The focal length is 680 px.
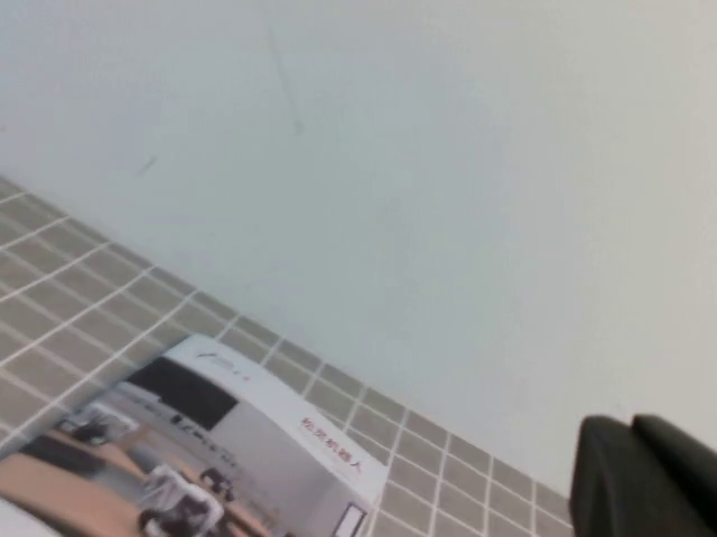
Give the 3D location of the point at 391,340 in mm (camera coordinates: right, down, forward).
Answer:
(33, 54, 641)

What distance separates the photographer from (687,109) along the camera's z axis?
489mm

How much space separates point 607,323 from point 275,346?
0.299m

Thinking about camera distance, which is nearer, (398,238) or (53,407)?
(53,407)

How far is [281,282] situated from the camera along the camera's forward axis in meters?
0.643

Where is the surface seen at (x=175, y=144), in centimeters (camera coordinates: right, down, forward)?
(-16.3, -12.5, 61.4)

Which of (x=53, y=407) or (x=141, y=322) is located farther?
(x=141, y=322)

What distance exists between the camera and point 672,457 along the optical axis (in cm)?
9.8

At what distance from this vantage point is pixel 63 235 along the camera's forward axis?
624mm

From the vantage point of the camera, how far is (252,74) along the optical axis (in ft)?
1.855

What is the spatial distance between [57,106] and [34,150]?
5.3 centimetres

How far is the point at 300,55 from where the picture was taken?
0.547m

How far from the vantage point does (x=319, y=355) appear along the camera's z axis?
2.183 feet

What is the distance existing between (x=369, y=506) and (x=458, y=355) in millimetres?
170

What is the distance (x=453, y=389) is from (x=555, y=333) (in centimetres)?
11.3

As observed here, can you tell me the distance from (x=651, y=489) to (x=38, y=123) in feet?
2.195

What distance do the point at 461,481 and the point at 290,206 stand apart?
0.288 meters

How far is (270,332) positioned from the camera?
65.9 cm

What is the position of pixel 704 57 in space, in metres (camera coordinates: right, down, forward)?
(0.239, -0.155, 0.471)

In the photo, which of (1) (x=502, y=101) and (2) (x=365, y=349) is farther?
(2) (x=365, y=349)

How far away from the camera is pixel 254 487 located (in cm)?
48.3
